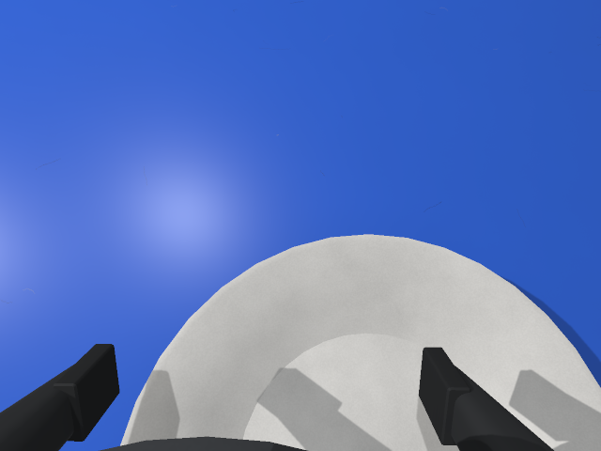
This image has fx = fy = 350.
How far back from the lens is pixel (551, 429)?
[1] 0.242m [2] 0.370m [3] 0.159m [4] 0.104m
3
Calculate the distance from pixel (45, 206) to pixel (113, 78).
[1] 0.272m [2] 0.084m [3] 0.151m [4] 0.047m
2
What is the distance between pixel (20, 193) and pixel (74, 233), measured point to point?
[1] 0.038m [2] 0.022m [3] 0.012m
1
Does the camera see pixel (586, 70) at a greater distance than pixel (74, 233)?
[1] No [2] Yes
2
At what distance from the camera does pixel (339, 347) appear?
[1] 0.170m [2] 0.082m [3] 0.040m [4] 0.351m
1
Between pixel (586, 70) and pixel (551, 429), what's the distance?
[1] 0.056m [2] 0.225m [3] 0.112m [4] 0.028m
2
Please verify whether the lens is less than 0.5m from pixel (113, 78).
[1] Yes [2] No
1
